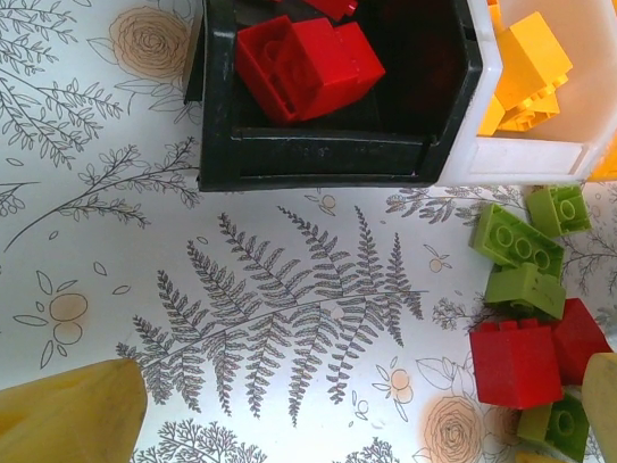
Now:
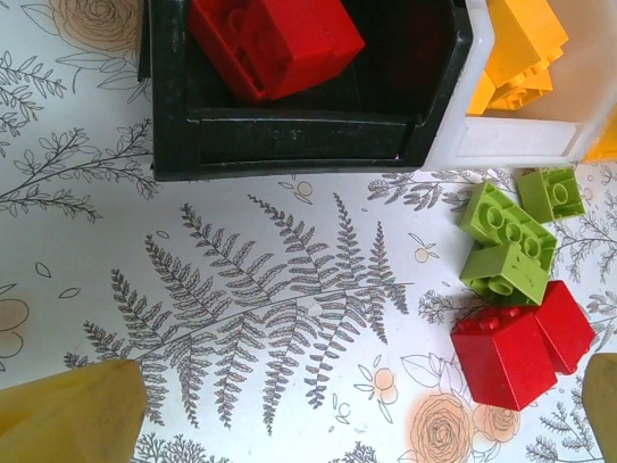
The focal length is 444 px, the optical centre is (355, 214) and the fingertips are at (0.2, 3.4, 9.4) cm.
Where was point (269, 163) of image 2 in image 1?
[299, 177]
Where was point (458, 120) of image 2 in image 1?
[470, 140]
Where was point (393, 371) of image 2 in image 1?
[409, 373]
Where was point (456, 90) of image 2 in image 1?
[467, 113]
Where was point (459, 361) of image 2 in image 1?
[471, 365]
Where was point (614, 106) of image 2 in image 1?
out of view
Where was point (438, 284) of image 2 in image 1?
[451, 293]
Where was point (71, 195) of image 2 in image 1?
[124, 203]
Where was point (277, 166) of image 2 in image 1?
[306, 180]
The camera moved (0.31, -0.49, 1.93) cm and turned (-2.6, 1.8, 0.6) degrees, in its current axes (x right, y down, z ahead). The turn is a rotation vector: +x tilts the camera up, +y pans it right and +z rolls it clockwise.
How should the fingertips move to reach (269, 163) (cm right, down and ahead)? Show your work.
In image 1: (299, 177)
Lens distortion: small
Corrected for the turn = (299, 177) rotated by (2.6, -1.8, -0.6) degrees = (284, 157)
Shift in x = 284 - 269 = 15 px
Pixels from centre = 284 - 355 = -71 px
Depth = (focal length · move right - pixels from centre · move ahead) / shift = (444 · 0.31 - (-71) · 1.93) / 15 = (137.64 - (-137.03)) / 15 = 274.67 / 15 = 18.3 cm
Right of the camera = (x - centre x) · depth / focal length = (269 - 355) · 18.3 / 444 = -3.5 cm
Down from the camera = (y - centre y) · depth / focal length = (163 - 214) · 18.3 / 444 = -2.1 cm
From the fingertips = (right, down, depth) - fingertips = (-3.5, -2.1, 18.3) - (0.2, 3.4, 9.4) = (-3.7, -5.5, 8.9) cm
If I closed now, would that point be between the fingertips? no
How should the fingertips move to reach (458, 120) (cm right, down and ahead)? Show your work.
In image 1: (470, 140)
Lens distortion: small
Corrected for the turn = (470, 140) rotated by (2.6, -1.8, -0.6) degrees = (455, 119)
Shift in x = 455 - 458 = -3 px, too small to triangulate
Depth ≈ 20.3 cm
Right of the camera = (x - centre x) · depth / focal length = (458 - 355) · 20.3 / 444 = 4.7 cm
Down from the camera = (y - centre y) · depth / focal length = (120 - 214) · 20.3 / 444 = -4.3 cm
From the fingertips = (right, down, depth) - fingertips = (4.7, -4.3, 20.3) - (0.2, 3.4, 9.4) = (4.5, -7.7, 10.9) cm
If I closed now, would that point be between the fingertips? no
